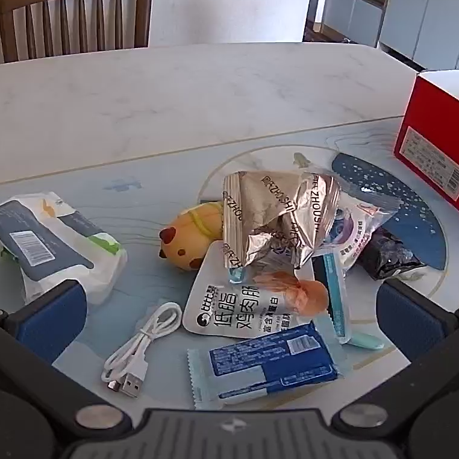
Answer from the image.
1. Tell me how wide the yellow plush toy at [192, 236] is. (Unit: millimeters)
Roughly 34 millimeters.
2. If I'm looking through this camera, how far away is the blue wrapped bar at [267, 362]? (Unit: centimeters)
Roughly 27.3 centimeters.
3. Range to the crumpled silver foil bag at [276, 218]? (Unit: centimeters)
Roughly 31.3 centimeters.
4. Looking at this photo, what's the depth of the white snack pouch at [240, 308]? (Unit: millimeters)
Roughly 311 millimeters.
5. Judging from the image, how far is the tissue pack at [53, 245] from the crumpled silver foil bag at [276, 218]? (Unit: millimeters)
Roughly 157 millimeters.
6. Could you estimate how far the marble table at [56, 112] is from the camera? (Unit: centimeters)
Roughly 52.9 centimeters.
